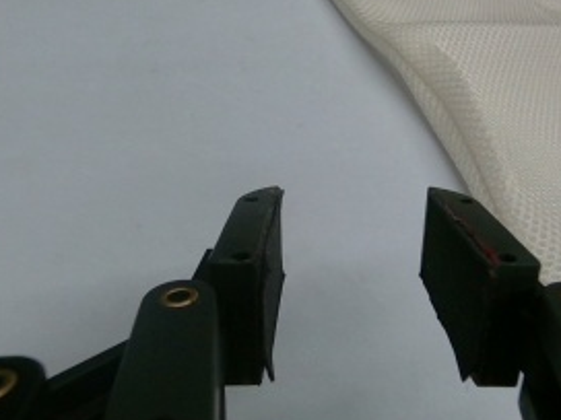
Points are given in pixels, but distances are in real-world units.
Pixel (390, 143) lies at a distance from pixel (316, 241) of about 0.075 metres.
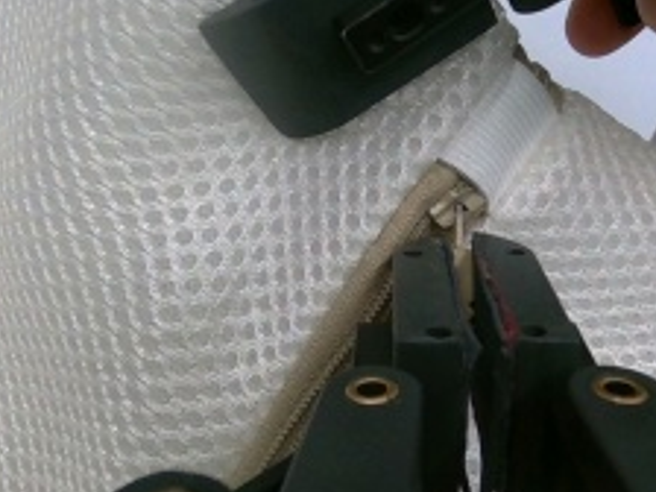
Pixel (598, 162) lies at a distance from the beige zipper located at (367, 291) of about 0.063 metres.
